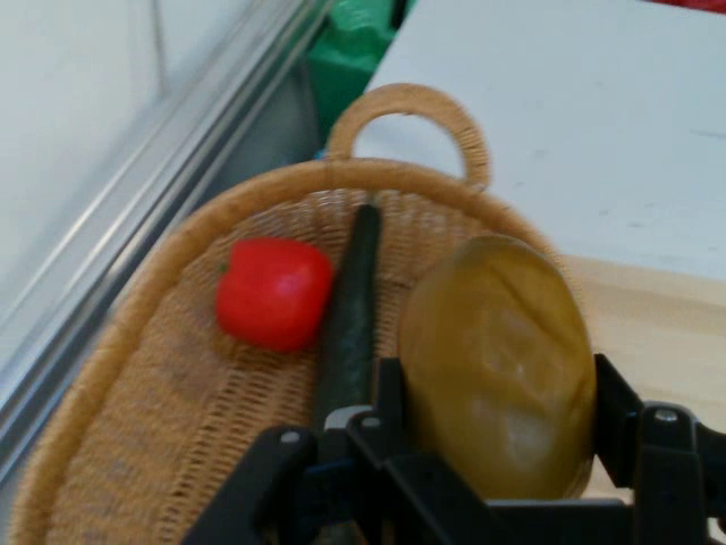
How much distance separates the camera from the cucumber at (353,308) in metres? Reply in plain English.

0.404m or so.

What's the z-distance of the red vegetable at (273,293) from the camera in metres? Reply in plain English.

0.397m from the camera.

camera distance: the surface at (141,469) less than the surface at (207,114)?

yes

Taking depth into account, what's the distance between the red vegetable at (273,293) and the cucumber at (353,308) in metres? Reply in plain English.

~0.047m

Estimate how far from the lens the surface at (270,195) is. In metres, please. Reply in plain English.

Around 0.452m.

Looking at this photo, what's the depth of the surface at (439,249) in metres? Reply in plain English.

Around 0.461m.

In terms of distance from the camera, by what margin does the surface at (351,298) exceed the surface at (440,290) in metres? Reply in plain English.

It's 0.236m deeper.

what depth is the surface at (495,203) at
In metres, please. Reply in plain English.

It's roughly 0.422m from the lens.

